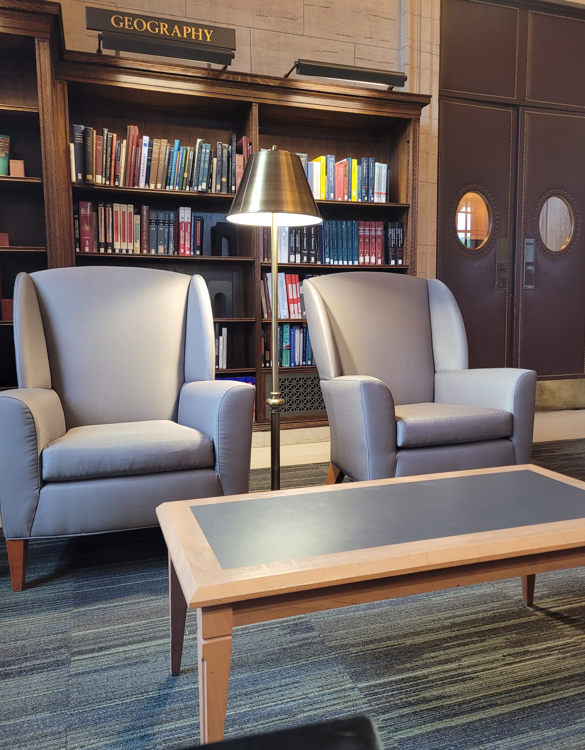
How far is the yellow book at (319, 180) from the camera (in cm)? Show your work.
Edges: (319, 156), (320, 199)
Actual size ≈ 26.8 cm
Size in the image = √((320 − 319)² + (199 − 156)²) = 43 px
Focal length ≈ 580 px
Depth = focal length × actual size / size in the image = 580 × 26.8 / 43 = 361.5 cm
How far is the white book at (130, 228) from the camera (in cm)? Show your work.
Edges: (130, 204), (130, 253)
Actual size ≈ 28.3 cm
Size in the image = 253 − 204 = 49 px
Depth = focal length × actual size / size in the image = 580 × 28.3 / 49 = 335.0 cm
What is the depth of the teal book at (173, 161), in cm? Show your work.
Edges: (176, 139), (171, 190)
Actual size ≈ 29.2 cm
Size in the image = √((176 − 171)² + (190 − 139)²) = 51 px
Depth = focal length × actual size / size in the image = 580 × 29.2 / 51 = 332.1 cm
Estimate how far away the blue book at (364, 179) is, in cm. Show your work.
Edges: (364, 157), (364, 201)
Actual size ≈ 28.6 cm
Size in the image = 201 − 157 = 44 px
Depth = focal length × actual size / size in the image = 580 × 28.6 / 44 = 377.0 cm
